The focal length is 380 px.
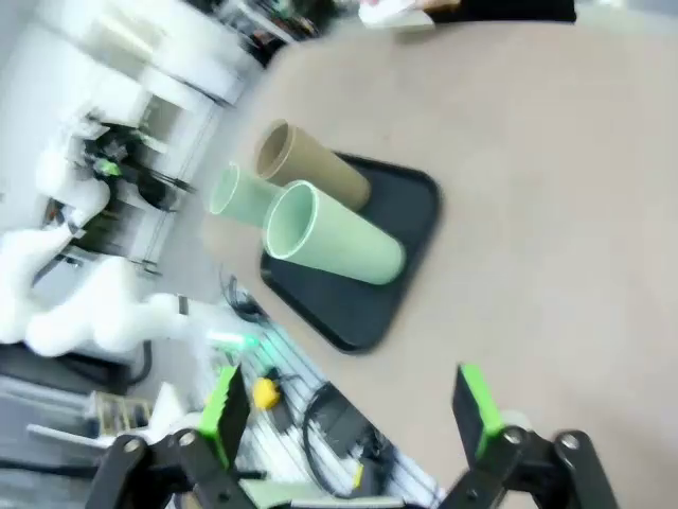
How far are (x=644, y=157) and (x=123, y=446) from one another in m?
0.453

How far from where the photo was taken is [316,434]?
713 mm

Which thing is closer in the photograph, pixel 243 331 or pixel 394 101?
pixel 394 101

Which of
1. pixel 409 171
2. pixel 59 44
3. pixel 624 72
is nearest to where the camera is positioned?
pixel 624 72

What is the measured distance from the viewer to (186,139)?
3810mm

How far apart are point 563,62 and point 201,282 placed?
9.829 feet

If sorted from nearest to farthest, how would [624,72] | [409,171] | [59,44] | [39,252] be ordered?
1. [624,72]
2. [409,171]
3. [39,252]
4. [59,44]

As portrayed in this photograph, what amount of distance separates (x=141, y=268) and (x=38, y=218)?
1.327m

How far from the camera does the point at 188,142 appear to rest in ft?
12.568

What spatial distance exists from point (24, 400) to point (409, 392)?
144.44 inches

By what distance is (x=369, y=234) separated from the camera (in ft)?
1.433

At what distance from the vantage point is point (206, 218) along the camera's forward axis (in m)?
1.006

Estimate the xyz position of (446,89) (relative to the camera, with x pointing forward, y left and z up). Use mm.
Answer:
(508, -157, 263)

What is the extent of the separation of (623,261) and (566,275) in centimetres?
6.2

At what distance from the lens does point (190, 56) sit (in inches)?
137.02

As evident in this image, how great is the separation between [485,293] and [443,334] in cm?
6.7

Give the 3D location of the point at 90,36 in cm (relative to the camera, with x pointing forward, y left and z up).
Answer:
(277.3, 252.4, 234.7)

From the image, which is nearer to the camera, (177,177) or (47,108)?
(47,108)

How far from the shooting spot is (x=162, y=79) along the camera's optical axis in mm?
3408

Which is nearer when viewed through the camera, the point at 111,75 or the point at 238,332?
the point at 238,332

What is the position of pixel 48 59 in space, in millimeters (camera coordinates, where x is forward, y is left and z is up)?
(2600, 2913, 2083)

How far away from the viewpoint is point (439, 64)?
0.533 metres

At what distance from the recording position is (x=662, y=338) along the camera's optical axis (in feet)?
0.808
